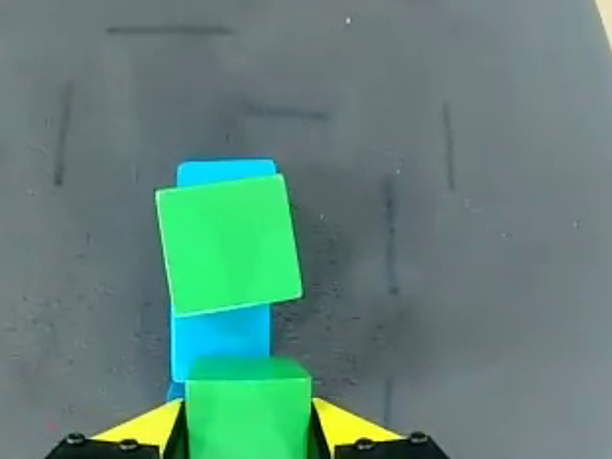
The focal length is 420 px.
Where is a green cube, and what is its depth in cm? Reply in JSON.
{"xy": [231, 253], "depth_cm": 9.3}
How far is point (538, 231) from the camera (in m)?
0.175
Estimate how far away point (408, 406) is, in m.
0.160
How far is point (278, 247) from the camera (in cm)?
9.5
